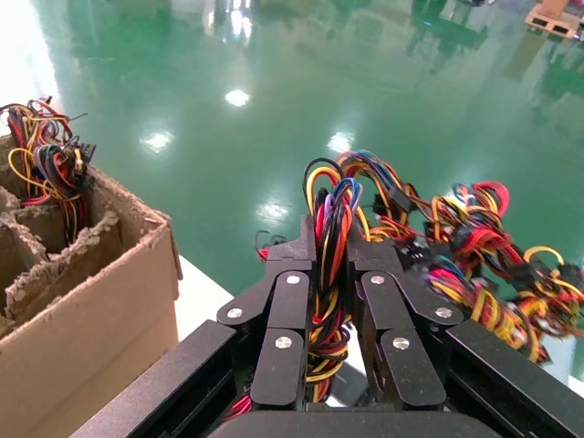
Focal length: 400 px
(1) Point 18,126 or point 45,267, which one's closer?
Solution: Point 45,267.
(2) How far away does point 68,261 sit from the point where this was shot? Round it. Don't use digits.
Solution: Seventeen inches.
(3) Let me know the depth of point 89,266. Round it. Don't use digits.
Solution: Nineteen inches.
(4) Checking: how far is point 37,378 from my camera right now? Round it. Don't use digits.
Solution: Fifteen inches.
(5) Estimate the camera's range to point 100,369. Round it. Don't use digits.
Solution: Eighteen inches.
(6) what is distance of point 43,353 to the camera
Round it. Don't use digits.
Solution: Fifteen inches.
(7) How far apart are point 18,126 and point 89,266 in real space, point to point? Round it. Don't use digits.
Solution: Eight inches.
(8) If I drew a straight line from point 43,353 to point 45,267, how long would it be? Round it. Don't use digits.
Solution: Four inches.
